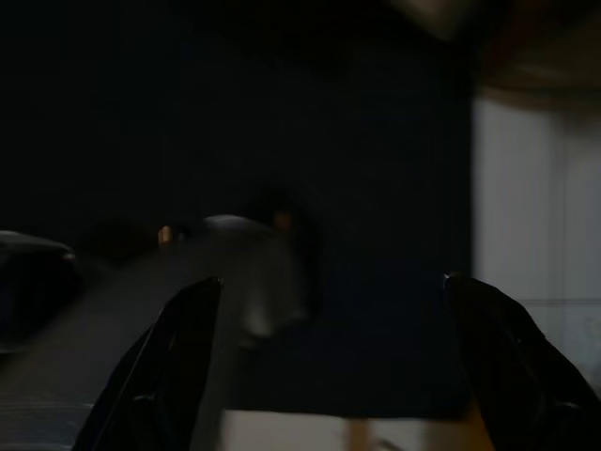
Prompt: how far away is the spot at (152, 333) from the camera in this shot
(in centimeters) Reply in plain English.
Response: Close to 8.2 cm.

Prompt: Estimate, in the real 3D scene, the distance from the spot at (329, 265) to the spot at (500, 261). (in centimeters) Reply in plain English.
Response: Approximately 27.8 cm.

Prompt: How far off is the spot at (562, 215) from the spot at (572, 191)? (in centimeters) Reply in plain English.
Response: Roughly 4.0 cm.

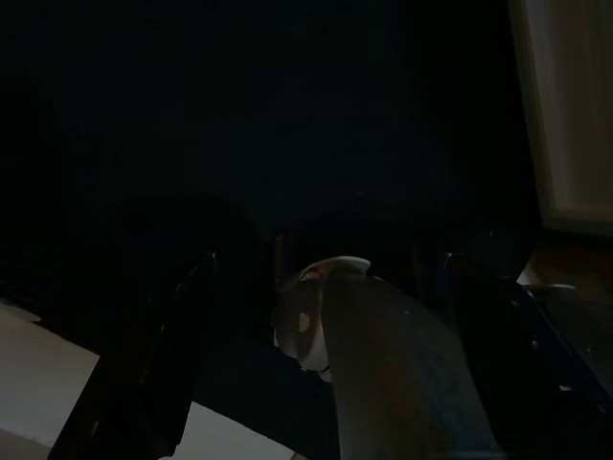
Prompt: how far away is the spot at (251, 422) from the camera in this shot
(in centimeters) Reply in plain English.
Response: Close to 66.5 cm.

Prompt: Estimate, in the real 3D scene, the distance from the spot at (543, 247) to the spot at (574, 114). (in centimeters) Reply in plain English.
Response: Approximately 27.8 cm.

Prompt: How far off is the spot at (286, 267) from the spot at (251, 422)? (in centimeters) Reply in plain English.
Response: Roughly 28.0 cm.

